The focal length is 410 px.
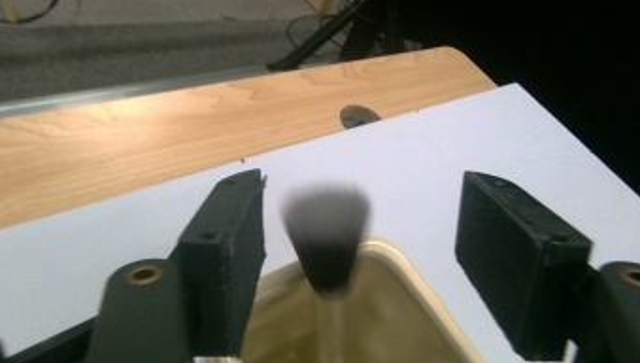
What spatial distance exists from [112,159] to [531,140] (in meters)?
0.417

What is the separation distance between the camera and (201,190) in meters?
0.276

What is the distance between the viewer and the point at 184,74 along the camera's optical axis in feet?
4.543

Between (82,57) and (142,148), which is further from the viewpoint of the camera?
(82,57)

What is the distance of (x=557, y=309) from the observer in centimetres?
7.4

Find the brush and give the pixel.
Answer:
[327,256]

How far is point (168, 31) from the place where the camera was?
1.495m

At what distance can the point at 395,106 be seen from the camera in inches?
17.64

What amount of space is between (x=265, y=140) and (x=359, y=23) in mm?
1287

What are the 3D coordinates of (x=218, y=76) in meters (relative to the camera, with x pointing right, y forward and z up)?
(-0.352, 1.434, 0.361)

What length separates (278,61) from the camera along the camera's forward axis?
155.3 cm

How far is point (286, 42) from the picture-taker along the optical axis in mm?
1684

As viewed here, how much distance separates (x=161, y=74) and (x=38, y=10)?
0.430 meters

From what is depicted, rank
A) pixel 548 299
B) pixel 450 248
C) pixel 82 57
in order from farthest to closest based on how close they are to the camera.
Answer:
pixel 82 57
pixel 450 248
pixel 548 299

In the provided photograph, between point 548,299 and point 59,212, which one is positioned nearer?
point 548,299

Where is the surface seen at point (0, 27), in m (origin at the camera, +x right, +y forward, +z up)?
(-0.966, 1.255, 0.465)

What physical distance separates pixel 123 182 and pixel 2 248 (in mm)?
84

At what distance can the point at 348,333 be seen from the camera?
0.670ft
